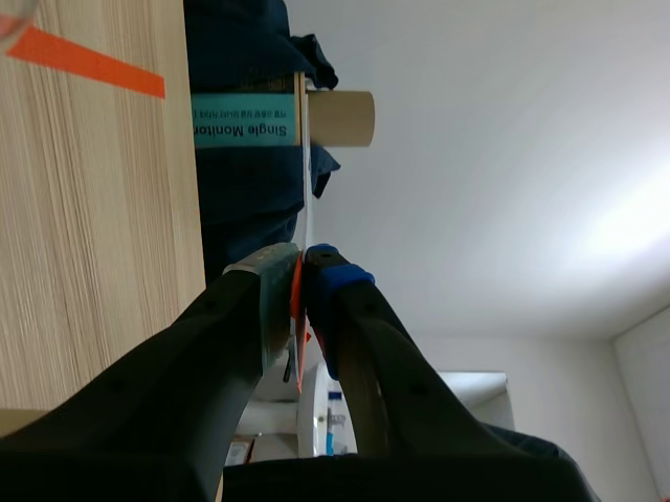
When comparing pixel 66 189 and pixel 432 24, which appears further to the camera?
pixel 432 24

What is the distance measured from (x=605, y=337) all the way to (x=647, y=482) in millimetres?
754

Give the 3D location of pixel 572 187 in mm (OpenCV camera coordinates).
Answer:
(729, -193, 1281)

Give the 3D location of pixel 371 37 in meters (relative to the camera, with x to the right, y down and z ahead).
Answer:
(0.067, -0.477, 0.914)

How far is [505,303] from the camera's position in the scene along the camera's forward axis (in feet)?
6.672

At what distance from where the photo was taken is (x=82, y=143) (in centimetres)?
26.9

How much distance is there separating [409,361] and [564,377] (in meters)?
2.732

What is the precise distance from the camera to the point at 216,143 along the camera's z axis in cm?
52.0

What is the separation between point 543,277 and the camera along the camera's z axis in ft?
5.865

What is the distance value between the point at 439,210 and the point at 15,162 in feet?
4.315

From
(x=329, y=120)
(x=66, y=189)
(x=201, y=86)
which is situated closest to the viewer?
(x=66, y=189)

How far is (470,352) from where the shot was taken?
245.6 centimetres

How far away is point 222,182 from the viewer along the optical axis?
1.672 feet

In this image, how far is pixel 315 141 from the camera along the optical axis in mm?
577

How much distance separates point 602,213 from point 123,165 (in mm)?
1504

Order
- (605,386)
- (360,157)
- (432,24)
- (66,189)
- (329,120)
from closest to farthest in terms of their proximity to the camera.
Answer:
(66,189) → (329,120) → (432,24) → (360,157) → (605,386)

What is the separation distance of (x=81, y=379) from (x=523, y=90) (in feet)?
3.533

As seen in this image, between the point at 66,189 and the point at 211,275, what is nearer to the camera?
the point at 66,189

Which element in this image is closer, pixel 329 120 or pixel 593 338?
pixel 329 120

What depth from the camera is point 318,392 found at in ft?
7.114

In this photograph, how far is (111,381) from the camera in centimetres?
6.3

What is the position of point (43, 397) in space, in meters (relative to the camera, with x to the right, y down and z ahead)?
(-0.176, 0.088, 0.238)

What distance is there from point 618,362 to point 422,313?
124.5cm
